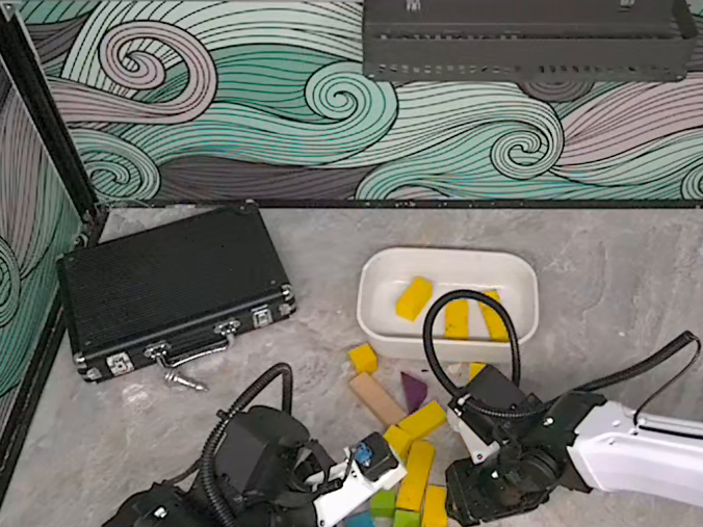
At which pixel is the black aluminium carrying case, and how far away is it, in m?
(131, 297), 1.040 m
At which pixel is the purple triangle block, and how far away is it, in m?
(414, 391), 0.995 m
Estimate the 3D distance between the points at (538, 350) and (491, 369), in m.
0.329
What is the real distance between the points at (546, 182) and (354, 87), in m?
0.361
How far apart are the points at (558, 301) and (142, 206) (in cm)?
70.0
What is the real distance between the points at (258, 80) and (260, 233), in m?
0.225
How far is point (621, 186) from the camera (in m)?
1.257
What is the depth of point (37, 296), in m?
1.128
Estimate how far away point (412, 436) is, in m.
0.952
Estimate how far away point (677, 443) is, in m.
0.565
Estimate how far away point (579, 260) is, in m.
1.168
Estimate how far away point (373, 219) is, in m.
1.226
